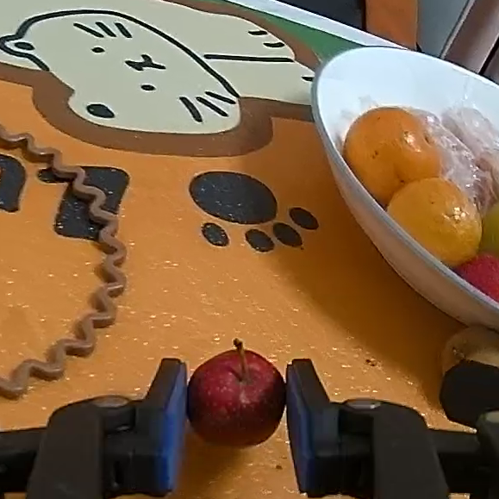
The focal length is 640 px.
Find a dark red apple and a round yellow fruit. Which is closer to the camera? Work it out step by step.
Dark red apple: at (238, 388), depth: about 13.5 cm
Round yellow fruit: at (439, 217), depth: about 22.8 cm
Comparison: 13.5 < 22.8
Answer: dark red apple
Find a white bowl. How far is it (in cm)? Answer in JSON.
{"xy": [358, 81], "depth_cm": 30.3}
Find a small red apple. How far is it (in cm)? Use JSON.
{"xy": [492, 275], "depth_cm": 21.7}
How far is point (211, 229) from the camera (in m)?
0.24
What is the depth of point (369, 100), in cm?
30.6
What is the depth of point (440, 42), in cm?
72.9
